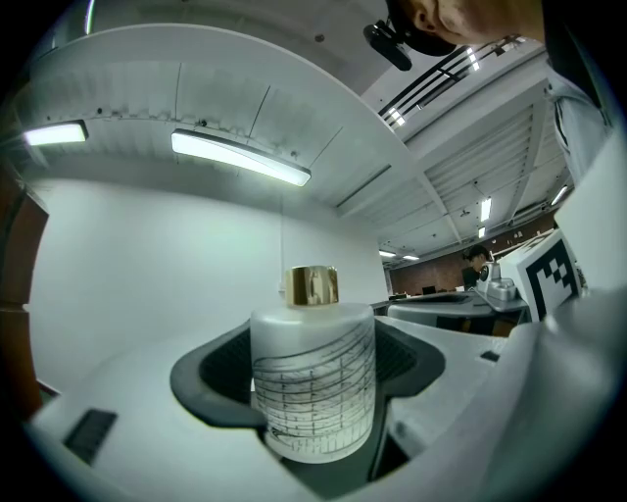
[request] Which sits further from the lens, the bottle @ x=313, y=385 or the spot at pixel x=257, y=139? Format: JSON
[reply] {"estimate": "spot at pixel x=257, y=139"}
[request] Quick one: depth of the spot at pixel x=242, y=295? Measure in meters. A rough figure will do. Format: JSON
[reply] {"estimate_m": 1.16}
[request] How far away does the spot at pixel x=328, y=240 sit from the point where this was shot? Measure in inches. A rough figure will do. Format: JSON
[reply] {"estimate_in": 77}
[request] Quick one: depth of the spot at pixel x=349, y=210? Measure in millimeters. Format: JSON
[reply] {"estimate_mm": 2108}
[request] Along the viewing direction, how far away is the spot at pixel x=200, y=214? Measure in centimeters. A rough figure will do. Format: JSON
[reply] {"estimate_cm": 113}
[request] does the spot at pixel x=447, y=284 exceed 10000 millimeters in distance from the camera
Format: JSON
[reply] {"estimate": false}
